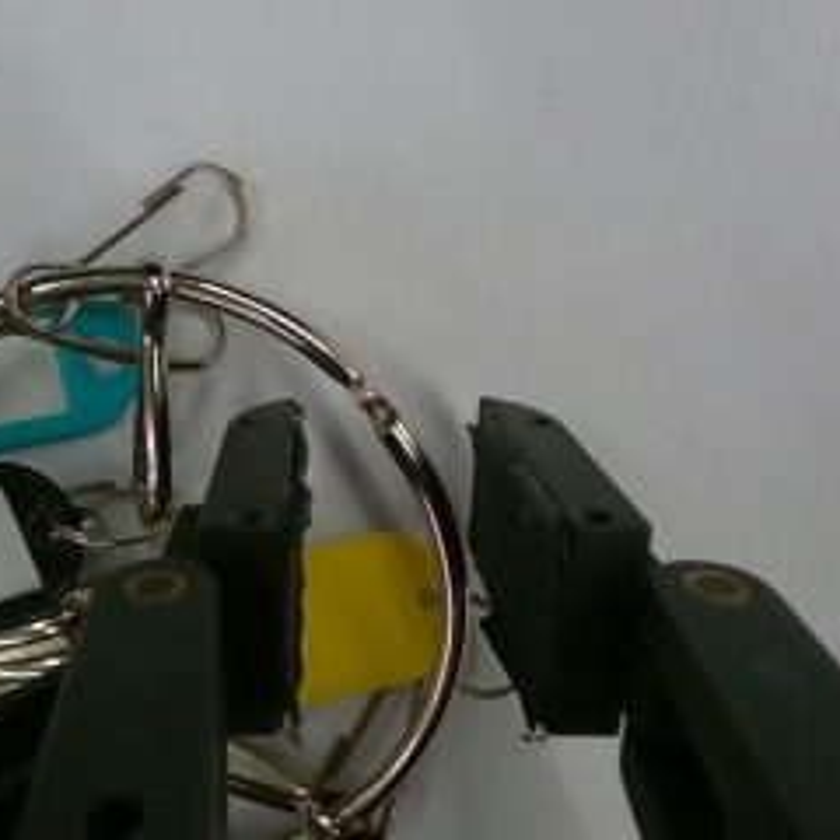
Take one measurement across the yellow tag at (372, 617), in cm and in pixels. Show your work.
Actual span ≈ 2.3 cm
Edge pixels: (372, 533), (372, 691)
Span in the image = 691 - 533 = 158 px
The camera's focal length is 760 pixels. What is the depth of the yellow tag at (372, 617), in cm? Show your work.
Distance from the camera = focal length * actual span / span in the image = 760 * 2.3 / 158 = 11.1 cm
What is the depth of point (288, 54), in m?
0.119
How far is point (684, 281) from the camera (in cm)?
11.8
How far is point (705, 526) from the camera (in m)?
0.118
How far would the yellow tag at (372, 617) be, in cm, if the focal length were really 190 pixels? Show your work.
Distance from the camera = focal length * actual span / span in the image = 190 * 2.3 / 158 = 2.8 cm
